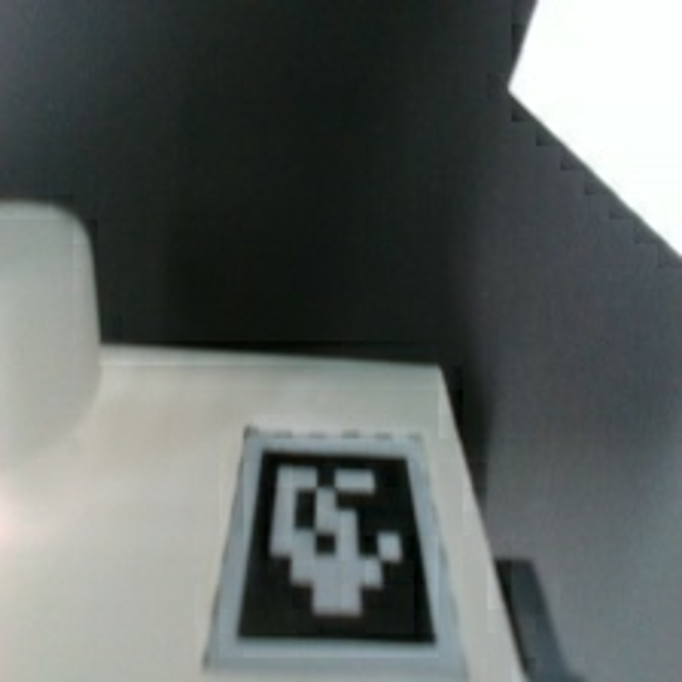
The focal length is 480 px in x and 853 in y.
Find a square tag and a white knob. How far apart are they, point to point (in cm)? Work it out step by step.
Square tag: pixel (336, 561), depth ≈ 5.5 cm
White knob: pixel (47, 302), depth ≈ 5.1 cm
Gap in the image plane ≈ 3.4 cm
Depth gap = 5.5 - 5.1 = 0.4 cm
Distance = √(gap in the image plane² + depth gap²) = √(3.4² + 0.4²) = 3.4 cm
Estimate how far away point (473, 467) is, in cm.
8.7
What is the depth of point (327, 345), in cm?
8.1
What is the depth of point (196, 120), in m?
0.072
